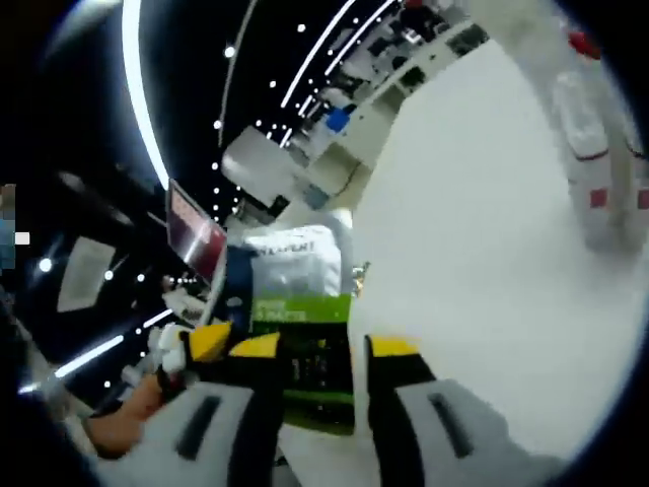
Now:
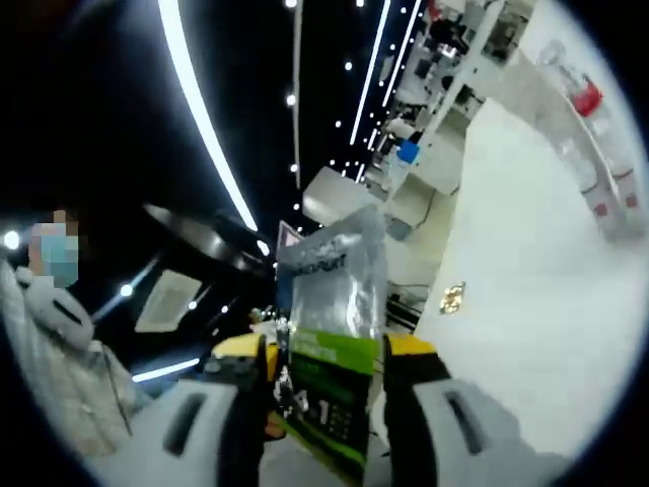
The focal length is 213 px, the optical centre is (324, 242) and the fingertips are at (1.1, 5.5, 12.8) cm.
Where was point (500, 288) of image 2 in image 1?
[416, 278]
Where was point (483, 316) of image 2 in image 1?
[391, 304]
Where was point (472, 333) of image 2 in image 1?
[375, 321]
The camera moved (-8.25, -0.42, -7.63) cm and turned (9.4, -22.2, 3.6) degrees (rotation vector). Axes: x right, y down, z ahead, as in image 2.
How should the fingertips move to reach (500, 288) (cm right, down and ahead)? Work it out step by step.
Match in image 1: (416, 278)
Lens distortion: too large to triangulate
Depth by eye ≈ 22.8 cm
Right of the camera ≈ 25.8 cm
Down from the camera ≈ 6.9 cm
From the fingertips = (right, down, depth) − fingertips = (25.8, 6.9, 22.8) − (1.1, 5.5, 12.8) = (24.7, 1.4, 10.0) cm
Between the fingers? no
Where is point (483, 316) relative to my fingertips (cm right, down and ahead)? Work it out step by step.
Match in image 1: (391, 304)
Lens distortion: too large to triangulate
Depth by eye ≈ 23.9 cm
Right of the camera ≈ 23.7 cm
Down from the camera ≈ 11.1 cm
From the fingertips = (right, down, depth) − fingertips = (23.7, 11.1, 23.9) − (1.1, 5.5, 12.8) = (22.6, 5.6, 11.1) cm
Between the fingers? no
